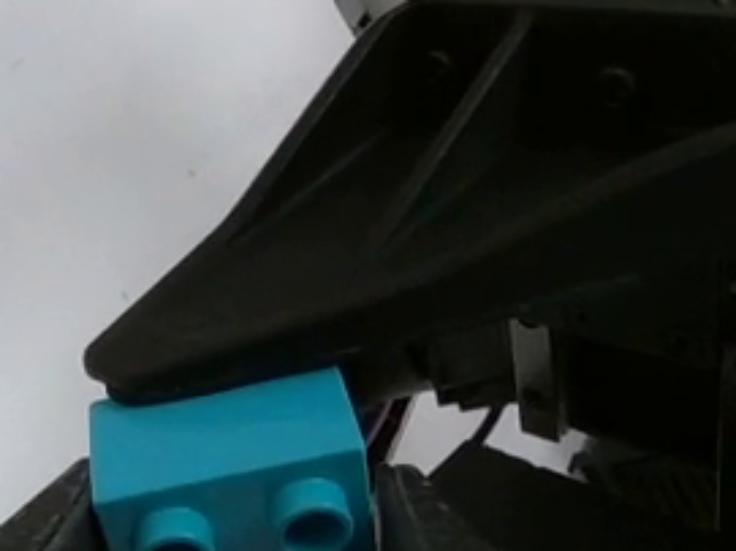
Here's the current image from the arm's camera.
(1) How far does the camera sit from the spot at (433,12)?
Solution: 168 mm.
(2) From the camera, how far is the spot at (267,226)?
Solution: 150 mm.
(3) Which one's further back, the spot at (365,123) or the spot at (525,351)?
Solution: The spot at (525,351).
